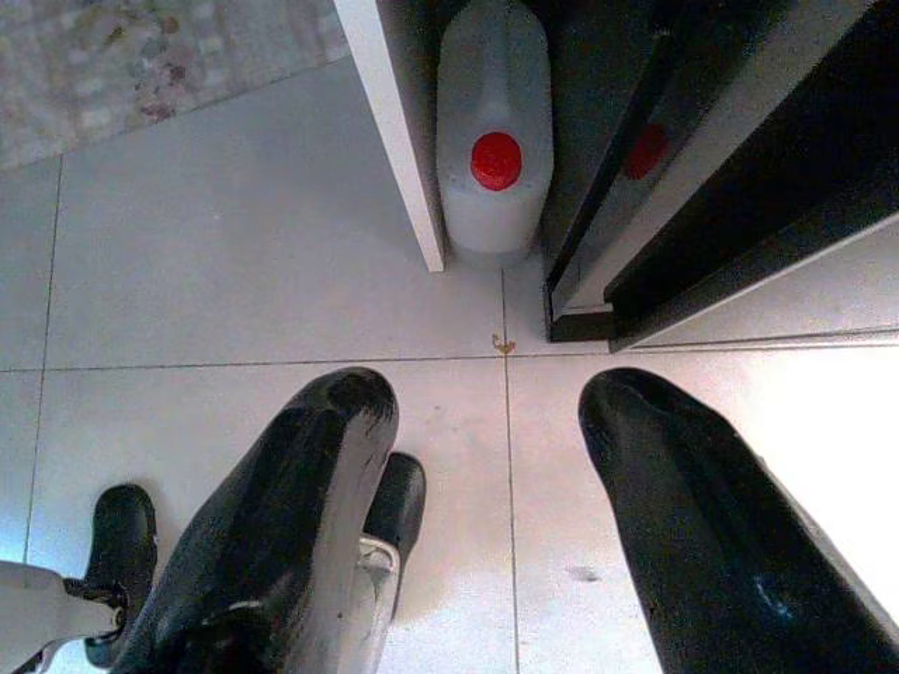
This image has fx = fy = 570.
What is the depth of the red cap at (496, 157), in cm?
46.2
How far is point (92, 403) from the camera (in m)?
0.710
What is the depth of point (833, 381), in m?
0.654
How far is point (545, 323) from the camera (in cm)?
67.1
